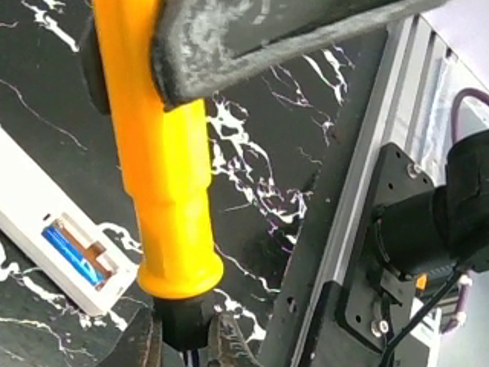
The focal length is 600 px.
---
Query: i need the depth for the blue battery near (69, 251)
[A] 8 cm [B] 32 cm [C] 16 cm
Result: [B] 32 cm
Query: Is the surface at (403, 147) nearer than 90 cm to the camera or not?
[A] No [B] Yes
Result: [B] Yes
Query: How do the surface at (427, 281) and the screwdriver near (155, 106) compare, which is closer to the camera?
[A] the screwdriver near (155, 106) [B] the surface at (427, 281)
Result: [A] the screwdriver near (155, 106)
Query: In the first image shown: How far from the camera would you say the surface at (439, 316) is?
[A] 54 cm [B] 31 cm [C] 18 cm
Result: [A] 54 cm
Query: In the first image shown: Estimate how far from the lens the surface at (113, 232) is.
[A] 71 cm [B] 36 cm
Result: [B] 36 cm
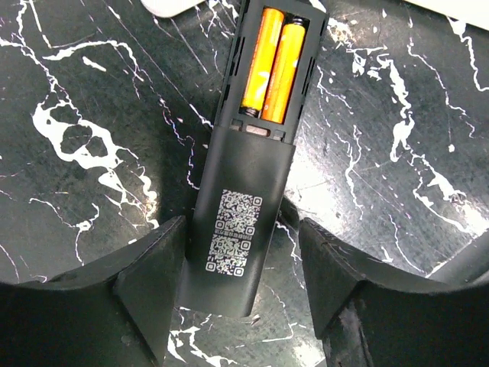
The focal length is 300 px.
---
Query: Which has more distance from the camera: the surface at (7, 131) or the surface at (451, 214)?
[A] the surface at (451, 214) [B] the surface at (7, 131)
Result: [A] the surface at (451, 214)
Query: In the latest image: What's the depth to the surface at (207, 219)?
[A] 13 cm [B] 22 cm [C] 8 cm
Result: [A] 13 cm
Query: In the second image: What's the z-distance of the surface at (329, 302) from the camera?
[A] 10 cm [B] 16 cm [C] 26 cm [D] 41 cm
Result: [A] 10 cm
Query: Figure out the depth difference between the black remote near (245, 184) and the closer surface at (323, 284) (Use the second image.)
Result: 3 cm
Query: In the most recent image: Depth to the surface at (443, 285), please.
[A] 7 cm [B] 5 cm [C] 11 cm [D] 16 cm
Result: [A] 7 cm
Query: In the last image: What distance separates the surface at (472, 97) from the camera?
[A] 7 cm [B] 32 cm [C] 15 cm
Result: [C] 15 cm
